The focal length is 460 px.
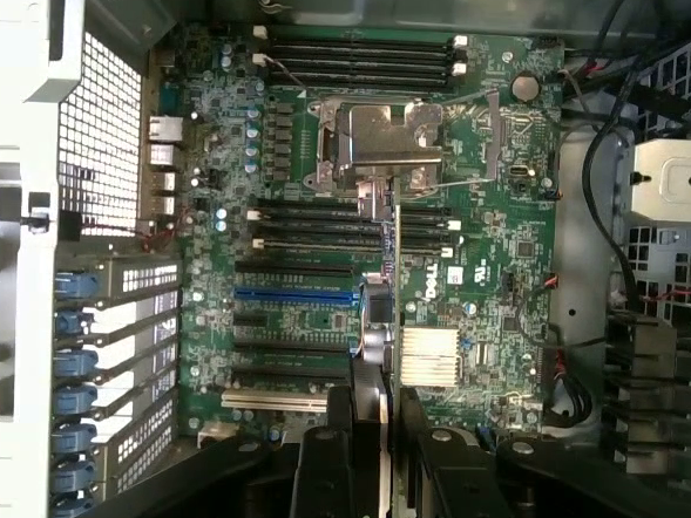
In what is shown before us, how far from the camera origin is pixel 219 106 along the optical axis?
351 millimetres

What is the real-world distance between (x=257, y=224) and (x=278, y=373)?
115mm

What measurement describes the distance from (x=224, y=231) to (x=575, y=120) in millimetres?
283

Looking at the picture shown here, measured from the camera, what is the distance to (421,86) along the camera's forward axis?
346 millimetres

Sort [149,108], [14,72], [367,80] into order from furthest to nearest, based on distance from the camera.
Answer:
[14,72], [367,80], [149,108]

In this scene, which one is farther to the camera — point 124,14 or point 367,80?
point 367,80

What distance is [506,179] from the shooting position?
0.351 meters

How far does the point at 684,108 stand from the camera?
0.991 ft

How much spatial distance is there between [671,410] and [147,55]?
411 millimetres

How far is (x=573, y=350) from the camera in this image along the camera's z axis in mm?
360

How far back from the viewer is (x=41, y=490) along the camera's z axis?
0.206 m

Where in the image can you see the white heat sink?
(433, 358)

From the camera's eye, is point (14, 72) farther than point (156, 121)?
Yes

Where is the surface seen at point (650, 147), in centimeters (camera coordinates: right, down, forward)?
(17.7, -6.5, 26.9)

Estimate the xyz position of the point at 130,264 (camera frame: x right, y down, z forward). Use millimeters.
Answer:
(-126, 3, 268)

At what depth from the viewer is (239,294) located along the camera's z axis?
34.7 cm

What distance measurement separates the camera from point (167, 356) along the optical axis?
1.097ft

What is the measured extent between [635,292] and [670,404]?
0.277 feet

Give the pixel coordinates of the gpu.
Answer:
[397, 267]
